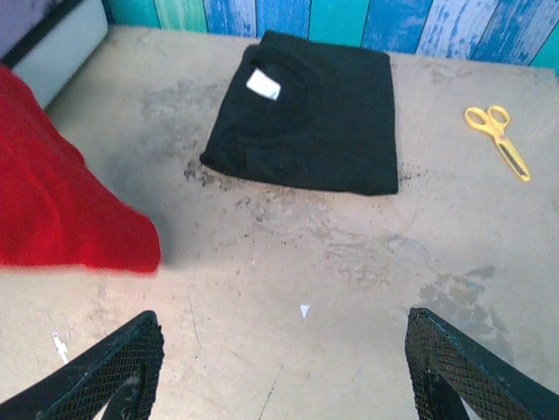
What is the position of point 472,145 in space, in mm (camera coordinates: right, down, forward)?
(267, -89, 480)

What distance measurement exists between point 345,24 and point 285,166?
32.6 cm

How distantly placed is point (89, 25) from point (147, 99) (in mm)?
161

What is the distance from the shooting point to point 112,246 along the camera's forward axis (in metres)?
0.28

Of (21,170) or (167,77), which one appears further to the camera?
(167,77)

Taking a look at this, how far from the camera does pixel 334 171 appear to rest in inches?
17.00

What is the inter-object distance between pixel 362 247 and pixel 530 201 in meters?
0.23

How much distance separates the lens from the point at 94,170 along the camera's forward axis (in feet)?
1.50

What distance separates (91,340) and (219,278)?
0.14 m

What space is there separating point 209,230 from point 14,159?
0.22 m

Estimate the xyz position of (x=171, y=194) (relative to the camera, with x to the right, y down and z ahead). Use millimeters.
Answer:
(-136, -20, 437)

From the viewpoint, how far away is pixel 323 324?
349 mm

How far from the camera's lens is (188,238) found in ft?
1.32

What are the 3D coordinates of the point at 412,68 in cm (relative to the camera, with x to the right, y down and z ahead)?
(22.1, -23.5, 57.3)

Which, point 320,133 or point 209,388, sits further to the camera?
point 320,133

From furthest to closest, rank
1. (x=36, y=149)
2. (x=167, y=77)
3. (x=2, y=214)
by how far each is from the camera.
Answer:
(x=167, y=77)
(x=36, y=149)
(x=2, y=214)

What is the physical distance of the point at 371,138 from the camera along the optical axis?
0.46 m

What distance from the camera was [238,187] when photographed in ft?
1.45

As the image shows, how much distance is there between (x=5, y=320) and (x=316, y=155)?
386 mm

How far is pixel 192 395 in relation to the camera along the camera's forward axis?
0.32m

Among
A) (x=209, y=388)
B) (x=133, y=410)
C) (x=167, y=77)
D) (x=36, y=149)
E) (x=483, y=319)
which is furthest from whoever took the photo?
(x=167, y=77)

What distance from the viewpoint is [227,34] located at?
0.65m

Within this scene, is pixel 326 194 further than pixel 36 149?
Yes
